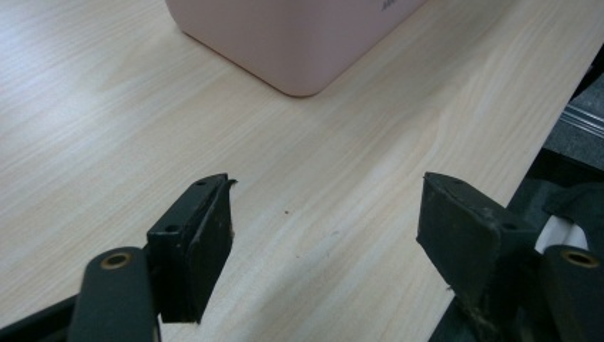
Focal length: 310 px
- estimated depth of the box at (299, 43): 0.17 m
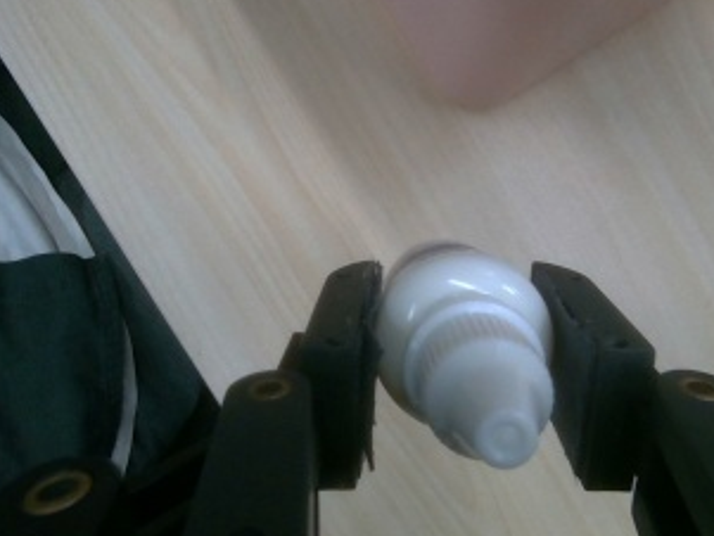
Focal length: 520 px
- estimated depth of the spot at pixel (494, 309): 0.07 m
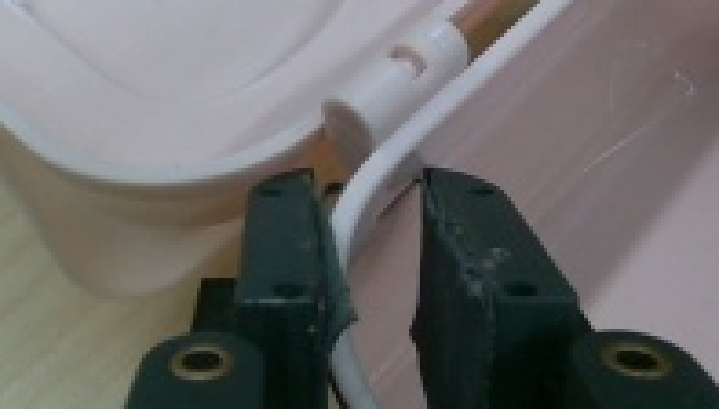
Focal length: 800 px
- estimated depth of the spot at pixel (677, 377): 0.07 m
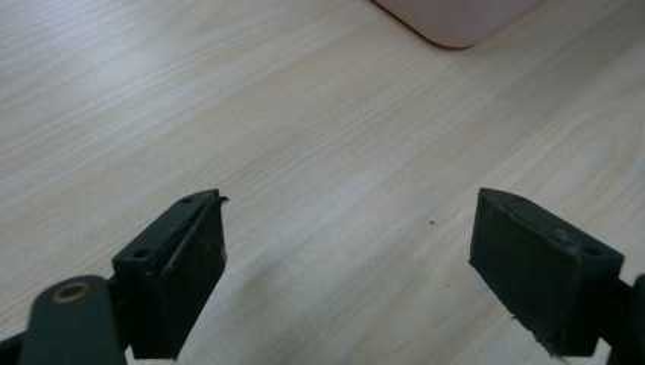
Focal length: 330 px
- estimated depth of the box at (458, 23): 0.16 m
